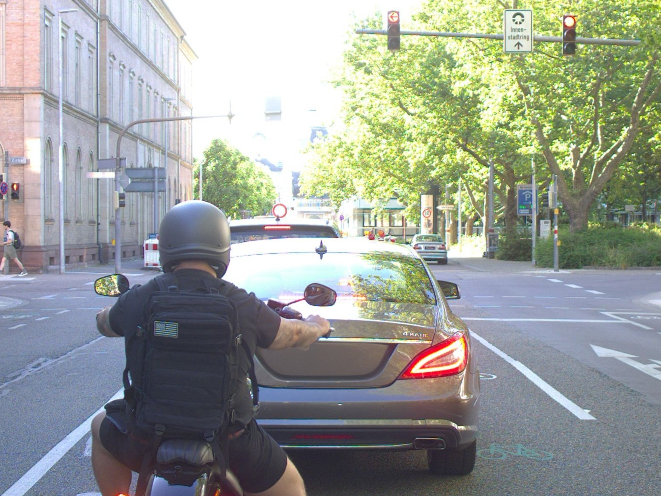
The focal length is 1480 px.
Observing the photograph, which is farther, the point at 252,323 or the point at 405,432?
the point at 405,432

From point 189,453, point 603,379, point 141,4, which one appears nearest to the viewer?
point 189,453

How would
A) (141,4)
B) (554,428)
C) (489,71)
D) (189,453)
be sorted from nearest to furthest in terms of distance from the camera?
(189,453), (554,428), (489,71), (141,4)

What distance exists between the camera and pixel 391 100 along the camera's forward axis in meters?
76.8

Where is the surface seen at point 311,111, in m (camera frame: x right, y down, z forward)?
(-0.65, -4.76, 51.72)

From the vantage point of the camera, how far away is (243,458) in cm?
503

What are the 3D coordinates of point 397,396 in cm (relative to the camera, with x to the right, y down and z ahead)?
(36, 79, 795)

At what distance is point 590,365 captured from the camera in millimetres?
16564

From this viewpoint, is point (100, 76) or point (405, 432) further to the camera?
point (100, 76)

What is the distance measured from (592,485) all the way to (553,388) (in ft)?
17.2

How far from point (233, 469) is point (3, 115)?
45.0 m

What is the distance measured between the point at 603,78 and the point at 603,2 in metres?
2.62

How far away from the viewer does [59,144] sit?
161ft

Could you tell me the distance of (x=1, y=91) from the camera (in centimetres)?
4819

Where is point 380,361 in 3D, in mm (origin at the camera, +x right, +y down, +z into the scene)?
(270, 610, 8001)

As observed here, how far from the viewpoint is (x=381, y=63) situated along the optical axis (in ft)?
243

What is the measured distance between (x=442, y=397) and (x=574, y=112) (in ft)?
167

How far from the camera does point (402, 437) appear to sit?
7.86 meters

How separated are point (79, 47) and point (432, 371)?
4758 centimetres

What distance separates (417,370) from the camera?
795cm

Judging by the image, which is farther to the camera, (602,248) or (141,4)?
(141,4)

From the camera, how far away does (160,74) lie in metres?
74.8

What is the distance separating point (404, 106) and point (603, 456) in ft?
231
